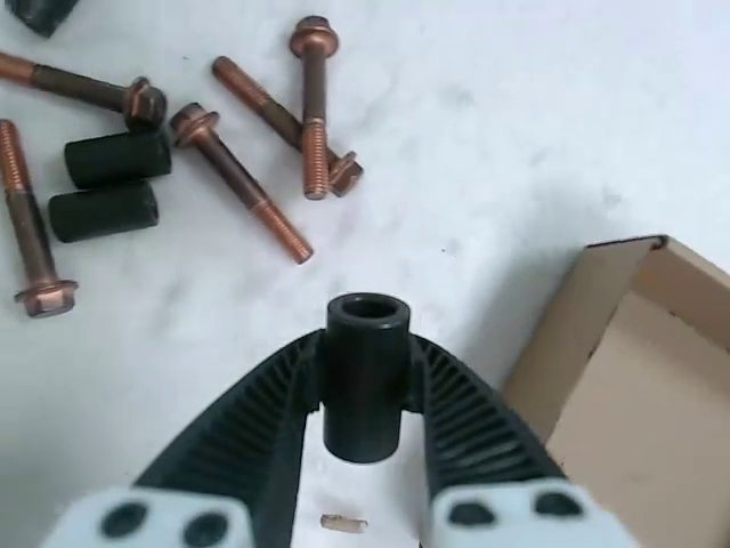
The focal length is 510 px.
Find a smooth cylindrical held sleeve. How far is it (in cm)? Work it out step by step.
Pixel: (367, 383)
Edges: (364, 463), (371, 293)
Apparent size = sqrt((371 - 364)^2 + (463 - 293)^2) = 170 px
Physical size: about 4.1 cm
Distance from the camera = focal length * physical size / apparent size = 510 * 4.1 / 170 = 12.3 cm
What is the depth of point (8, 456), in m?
0.19
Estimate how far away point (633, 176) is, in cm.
25.0
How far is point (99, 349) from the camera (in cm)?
19.8
